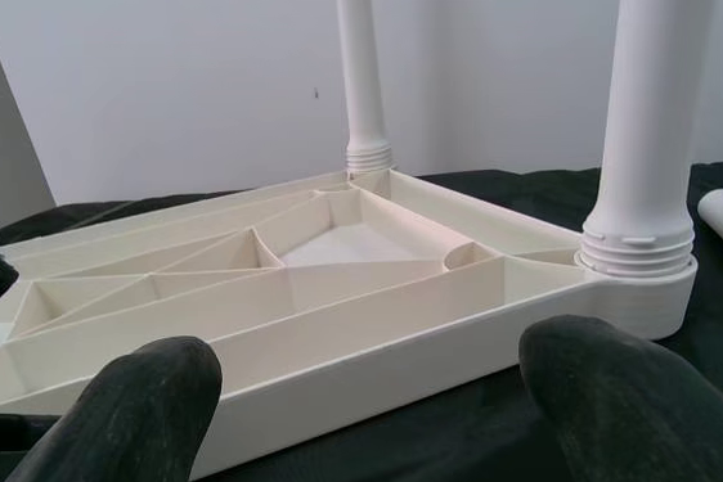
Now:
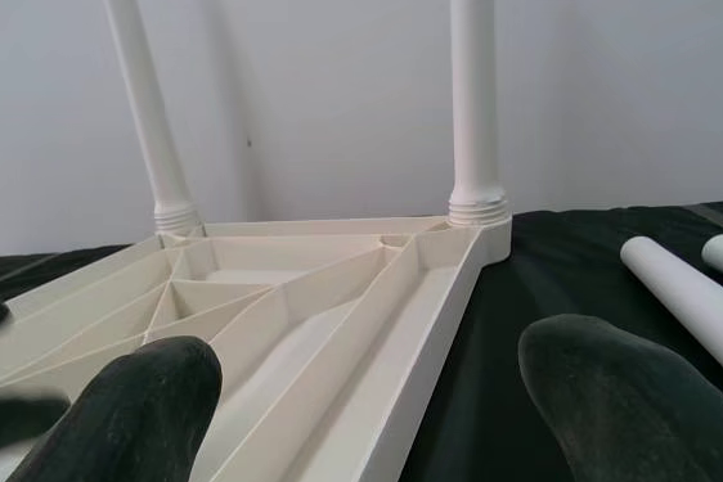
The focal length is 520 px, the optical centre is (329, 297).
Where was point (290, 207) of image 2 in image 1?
hidden
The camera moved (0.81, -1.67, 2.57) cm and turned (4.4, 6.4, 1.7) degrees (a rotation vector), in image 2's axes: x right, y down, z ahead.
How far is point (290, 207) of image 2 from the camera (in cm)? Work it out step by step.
Same point in image 1: hidden, so can't triangulate
Estimated depth ≈ 67.1 cm
